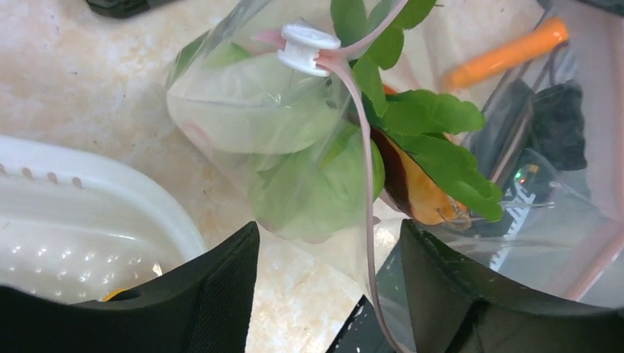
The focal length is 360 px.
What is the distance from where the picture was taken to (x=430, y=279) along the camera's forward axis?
0.101 m

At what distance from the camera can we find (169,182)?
1.160 ft

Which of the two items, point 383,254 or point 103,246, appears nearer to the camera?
point 103,246

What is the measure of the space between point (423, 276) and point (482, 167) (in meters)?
0.391

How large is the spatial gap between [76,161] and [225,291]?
0.494 ft

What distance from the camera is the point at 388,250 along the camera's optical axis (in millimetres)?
398

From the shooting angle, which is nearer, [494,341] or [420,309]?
[494,341]

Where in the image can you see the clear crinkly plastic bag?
(223,123)

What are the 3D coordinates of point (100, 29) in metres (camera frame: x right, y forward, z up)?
(-0.204, 0.358, 0.142)

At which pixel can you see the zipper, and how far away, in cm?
(309,50), 9.6 cm

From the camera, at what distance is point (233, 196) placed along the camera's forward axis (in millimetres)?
368

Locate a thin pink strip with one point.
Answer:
(368, 174)

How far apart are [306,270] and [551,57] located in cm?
45.4

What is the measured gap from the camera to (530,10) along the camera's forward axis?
1.720 ft

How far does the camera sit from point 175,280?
0.088 meters

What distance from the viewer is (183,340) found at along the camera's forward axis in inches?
2.85

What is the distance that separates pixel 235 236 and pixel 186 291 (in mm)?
49

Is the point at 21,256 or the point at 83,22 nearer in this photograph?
the point at 21,256

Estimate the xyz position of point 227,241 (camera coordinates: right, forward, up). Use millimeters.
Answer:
(-28, 120, -22)

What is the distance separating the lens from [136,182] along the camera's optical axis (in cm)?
20.7
